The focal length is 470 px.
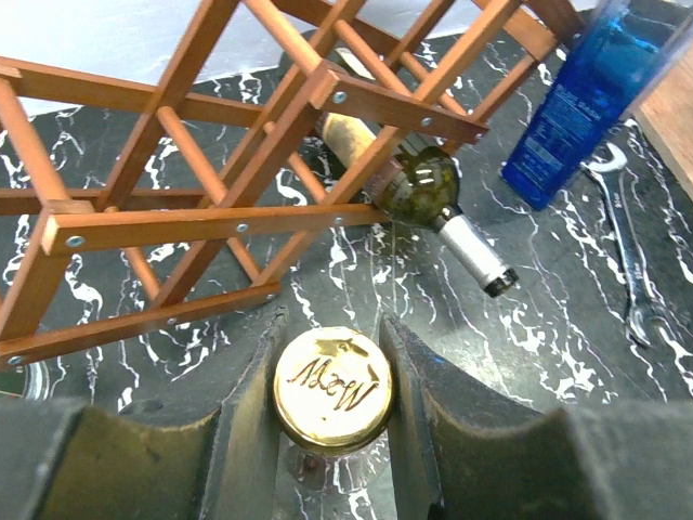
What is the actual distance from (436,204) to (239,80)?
30.9 centimetres

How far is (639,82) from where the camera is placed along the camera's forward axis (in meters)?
0.329

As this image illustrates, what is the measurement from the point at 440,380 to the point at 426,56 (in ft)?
1.828

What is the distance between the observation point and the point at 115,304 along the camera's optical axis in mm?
441

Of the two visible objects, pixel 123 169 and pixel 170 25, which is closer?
pixel 123 169

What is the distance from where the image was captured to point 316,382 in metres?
0.104

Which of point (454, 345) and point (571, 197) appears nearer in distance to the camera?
point (454, 345)

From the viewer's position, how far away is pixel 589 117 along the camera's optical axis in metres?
0.370

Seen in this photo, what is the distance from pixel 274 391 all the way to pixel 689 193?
1.827ft

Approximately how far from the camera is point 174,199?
42.9cm

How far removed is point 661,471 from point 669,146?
59.7 cm

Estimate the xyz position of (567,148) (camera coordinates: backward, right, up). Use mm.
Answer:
(-407, 192, 96)

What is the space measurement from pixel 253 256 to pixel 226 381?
0.382 meters

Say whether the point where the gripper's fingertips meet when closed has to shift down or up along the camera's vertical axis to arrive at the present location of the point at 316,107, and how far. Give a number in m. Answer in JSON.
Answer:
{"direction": "up", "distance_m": 0.100}

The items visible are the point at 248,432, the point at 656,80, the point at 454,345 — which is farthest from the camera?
the point at 454,345

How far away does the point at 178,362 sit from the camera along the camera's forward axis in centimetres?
42.1

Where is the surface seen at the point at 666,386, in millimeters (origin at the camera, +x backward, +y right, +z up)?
(-421, 289, -114)

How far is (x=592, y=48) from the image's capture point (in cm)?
33.5

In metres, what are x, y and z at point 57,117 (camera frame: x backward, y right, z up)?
(-0.525, -0.329, 0.162)

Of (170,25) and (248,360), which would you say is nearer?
(248,360)

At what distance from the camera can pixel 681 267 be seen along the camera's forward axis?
46.7 cm

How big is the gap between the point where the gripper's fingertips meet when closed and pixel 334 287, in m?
0.303

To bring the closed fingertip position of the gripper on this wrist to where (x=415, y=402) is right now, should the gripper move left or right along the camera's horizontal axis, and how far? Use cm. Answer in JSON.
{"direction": "right", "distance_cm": 1.7}

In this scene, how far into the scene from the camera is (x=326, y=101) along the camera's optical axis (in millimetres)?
249

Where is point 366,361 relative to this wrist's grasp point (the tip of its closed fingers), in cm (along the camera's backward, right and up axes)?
(4.2, 0.9, -0.4)

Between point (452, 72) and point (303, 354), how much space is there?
0.892 feet

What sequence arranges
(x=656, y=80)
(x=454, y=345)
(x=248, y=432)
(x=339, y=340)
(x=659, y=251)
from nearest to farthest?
(x=248, y=432)
(x=339, y=340)
(x=656, y=80)
(x=454, y=345)
(x=659, y=251)
